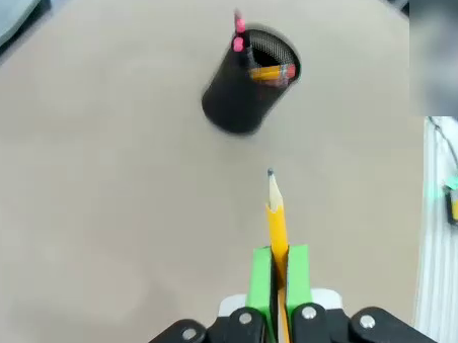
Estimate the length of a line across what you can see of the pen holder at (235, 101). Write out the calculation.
Actual size ≈ 12.7 cm
Edge pixels: (213, 122), (282, 38)
Size in pixels = √((282 - 213)² + (122 - 38)²) = 109 px
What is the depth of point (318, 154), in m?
0.49
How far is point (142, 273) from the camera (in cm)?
32.2
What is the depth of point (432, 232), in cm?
73.1
